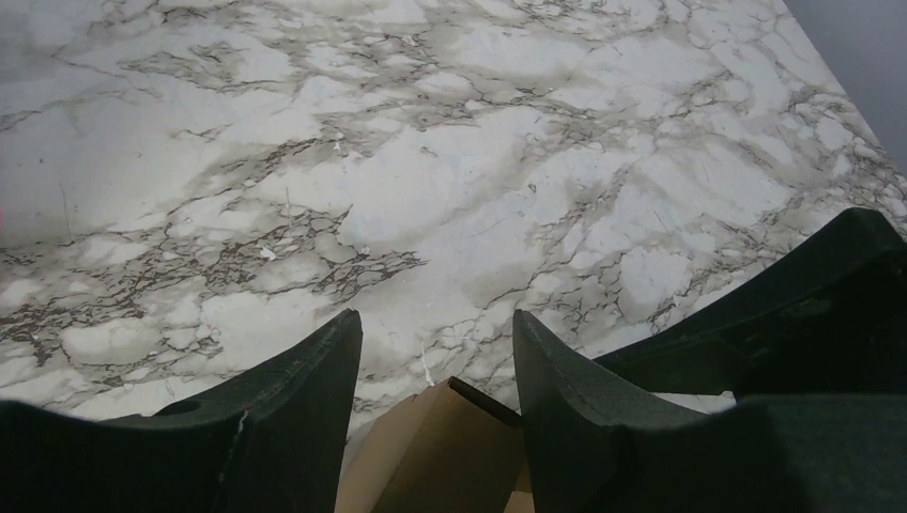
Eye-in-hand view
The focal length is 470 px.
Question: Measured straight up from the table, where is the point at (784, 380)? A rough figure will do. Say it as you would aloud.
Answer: Twelve centimetres.

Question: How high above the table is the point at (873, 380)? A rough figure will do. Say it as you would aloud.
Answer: Fifteen centimetres.

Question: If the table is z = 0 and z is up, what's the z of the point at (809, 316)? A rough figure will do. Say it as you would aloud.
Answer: Fifteen centimetres.

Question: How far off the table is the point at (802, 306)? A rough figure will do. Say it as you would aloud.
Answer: Fifteen centimetres.

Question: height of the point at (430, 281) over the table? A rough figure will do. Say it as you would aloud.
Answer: Zero centimetres.

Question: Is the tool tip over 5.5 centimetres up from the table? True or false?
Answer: True.

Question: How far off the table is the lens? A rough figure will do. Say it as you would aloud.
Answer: Twenty-six centimetres.

